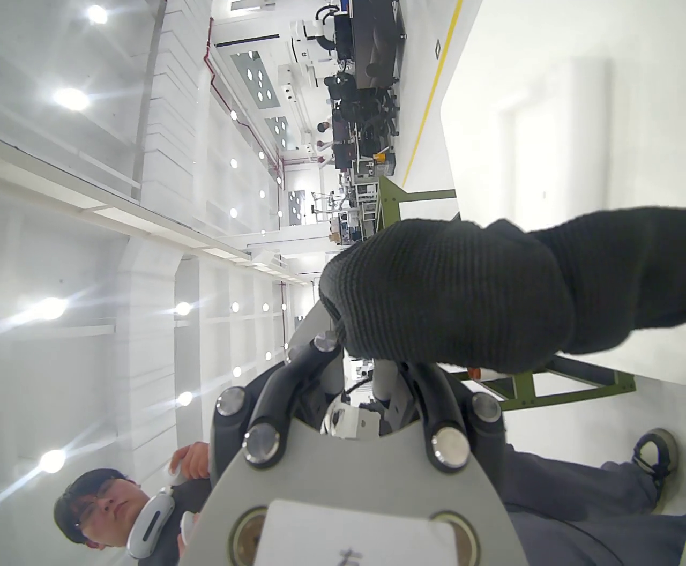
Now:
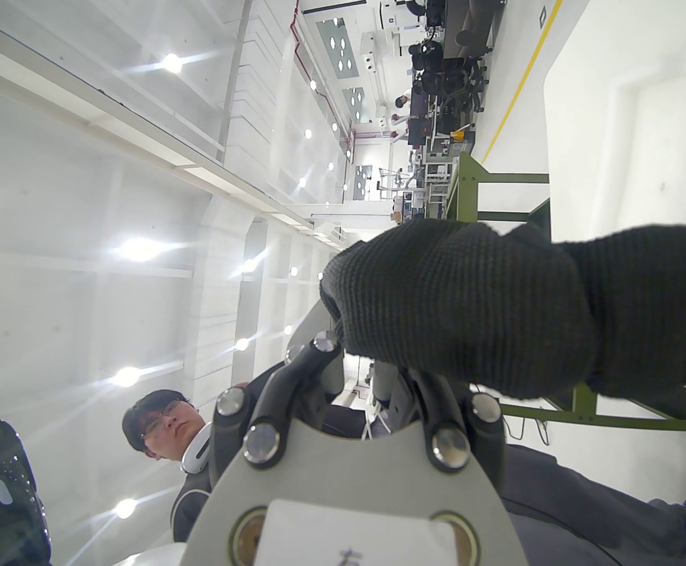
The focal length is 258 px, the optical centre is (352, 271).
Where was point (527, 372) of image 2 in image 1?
moved
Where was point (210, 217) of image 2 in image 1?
[131, 261]
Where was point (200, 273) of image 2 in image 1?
[125, 325]
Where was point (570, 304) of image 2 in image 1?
moved
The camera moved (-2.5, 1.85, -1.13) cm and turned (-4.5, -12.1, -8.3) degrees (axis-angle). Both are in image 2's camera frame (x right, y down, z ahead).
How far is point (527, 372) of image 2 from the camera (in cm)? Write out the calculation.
In image 1: it moved, so can't triangulate
Depth ~ 7.9 cm
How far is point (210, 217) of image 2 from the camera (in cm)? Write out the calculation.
In image 1: (131, 261)
Lens distortion: too large to triangulate
Depth ~ 405.7 cm
